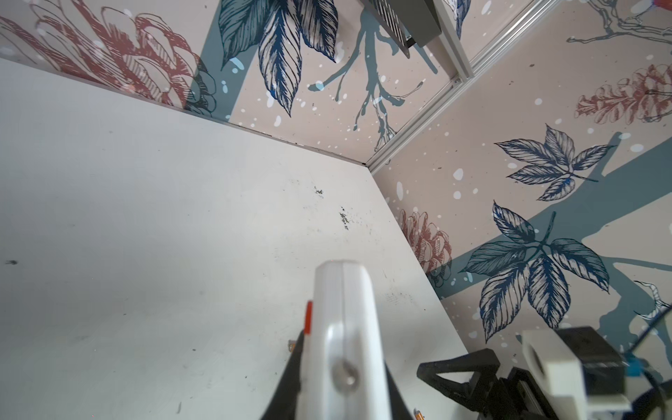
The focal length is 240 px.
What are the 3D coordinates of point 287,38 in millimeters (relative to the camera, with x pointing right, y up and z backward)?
(-92, 303, -460)

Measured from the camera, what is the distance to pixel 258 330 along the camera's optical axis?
317mm

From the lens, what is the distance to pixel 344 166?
0.77 m

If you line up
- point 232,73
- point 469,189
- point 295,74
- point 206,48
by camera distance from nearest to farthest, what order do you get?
point 206,48 < point 232,73 < point 295,74 < point 469,189

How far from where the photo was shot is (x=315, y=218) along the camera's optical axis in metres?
0.53

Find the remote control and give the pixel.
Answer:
(341,320)

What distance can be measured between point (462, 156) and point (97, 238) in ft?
2.72

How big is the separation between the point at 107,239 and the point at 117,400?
0.490 ft

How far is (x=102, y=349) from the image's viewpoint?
21.6 centimetres

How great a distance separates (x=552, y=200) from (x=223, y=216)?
75.2 centimetres

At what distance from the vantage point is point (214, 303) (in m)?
0.30

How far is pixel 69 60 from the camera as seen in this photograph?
0.34m

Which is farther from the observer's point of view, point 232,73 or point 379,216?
point 379,216

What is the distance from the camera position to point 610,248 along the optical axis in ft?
1.72

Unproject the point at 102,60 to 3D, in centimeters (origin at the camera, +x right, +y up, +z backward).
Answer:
(-35.6, 20.7, -36.0)

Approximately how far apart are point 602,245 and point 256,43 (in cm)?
84.0

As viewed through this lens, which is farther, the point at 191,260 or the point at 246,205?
the point at 246,205

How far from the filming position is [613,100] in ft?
1.73
